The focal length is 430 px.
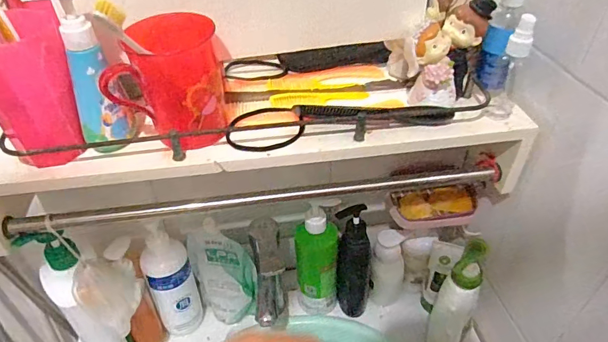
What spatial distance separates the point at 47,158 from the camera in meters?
0.42

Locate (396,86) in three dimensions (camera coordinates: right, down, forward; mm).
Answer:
(116, -106, 539)

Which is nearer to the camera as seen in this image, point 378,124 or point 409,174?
point 378,124

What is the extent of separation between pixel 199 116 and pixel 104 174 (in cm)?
11.1

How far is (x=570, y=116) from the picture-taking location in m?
0.44

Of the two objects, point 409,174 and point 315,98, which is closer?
point 315,98

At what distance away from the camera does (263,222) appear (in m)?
0.62

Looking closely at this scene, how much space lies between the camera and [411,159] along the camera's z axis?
617 mm

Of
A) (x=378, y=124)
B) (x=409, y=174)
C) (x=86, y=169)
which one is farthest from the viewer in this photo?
(x=409, y=174)

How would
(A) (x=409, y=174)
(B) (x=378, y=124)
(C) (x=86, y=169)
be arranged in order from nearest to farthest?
(C) (x=86, y=169), (B) (x=378, y=124), (A) (x=409, y=174)

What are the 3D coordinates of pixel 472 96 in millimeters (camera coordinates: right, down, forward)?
(202, -89, 514)

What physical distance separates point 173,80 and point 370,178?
0.35 m

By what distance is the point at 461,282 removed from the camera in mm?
554

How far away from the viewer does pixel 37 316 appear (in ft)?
2.37

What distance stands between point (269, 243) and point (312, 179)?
0.380ft

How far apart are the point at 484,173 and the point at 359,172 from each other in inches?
6.88

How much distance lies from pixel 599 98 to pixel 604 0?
89 millimetres

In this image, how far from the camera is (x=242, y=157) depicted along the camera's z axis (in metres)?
0.43

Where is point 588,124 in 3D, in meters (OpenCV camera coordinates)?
(0.282, -0.046, 0.425)

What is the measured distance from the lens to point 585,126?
0.43 meters

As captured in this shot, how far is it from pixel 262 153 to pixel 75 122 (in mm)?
181

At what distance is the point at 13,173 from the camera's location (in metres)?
0.41

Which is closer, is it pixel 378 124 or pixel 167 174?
pixel 167 174
